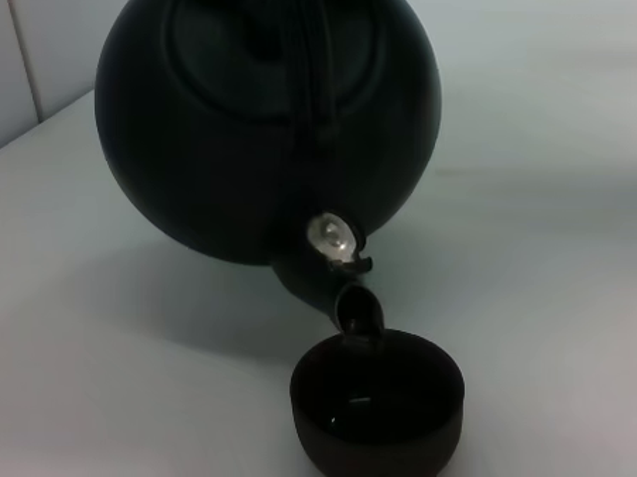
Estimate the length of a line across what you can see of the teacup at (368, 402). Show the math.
True size ≈ 4.9 cm
Opposite edges: (291, 402), (462, 402)
Size in the image = 462 - 291 = 171 px
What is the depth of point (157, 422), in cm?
29.4
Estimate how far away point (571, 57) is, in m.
0.535
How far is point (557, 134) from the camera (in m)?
0.445
